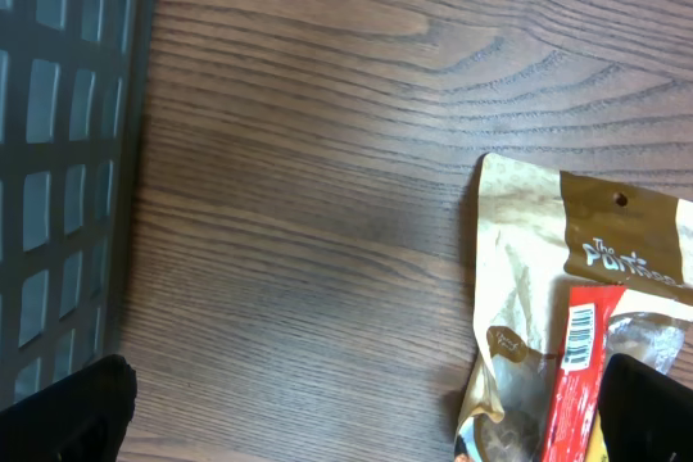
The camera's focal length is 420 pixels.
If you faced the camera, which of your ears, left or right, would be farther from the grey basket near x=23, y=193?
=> left
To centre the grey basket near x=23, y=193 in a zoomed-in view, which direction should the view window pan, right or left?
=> left
